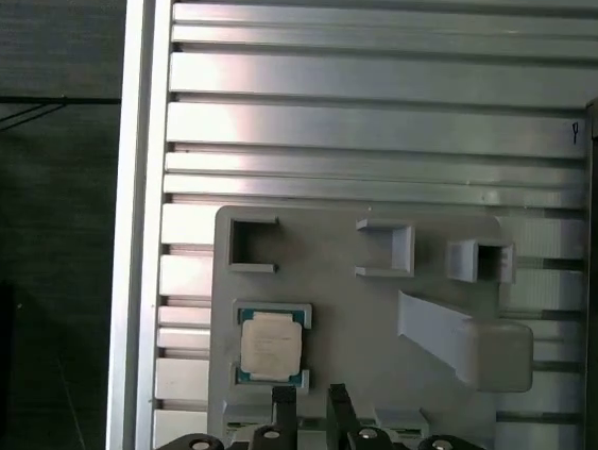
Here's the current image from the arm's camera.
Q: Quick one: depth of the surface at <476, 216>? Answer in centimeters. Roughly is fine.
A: Around 33 cm
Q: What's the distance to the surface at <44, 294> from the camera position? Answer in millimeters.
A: Around 1140 mm
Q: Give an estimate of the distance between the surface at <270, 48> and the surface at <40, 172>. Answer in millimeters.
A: Around 1091 mm
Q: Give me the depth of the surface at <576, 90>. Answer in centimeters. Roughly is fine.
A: Around 34 cm
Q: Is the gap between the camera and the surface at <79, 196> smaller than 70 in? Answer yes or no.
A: Yes
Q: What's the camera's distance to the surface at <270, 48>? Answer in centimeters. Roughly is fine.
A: Around 34 cm
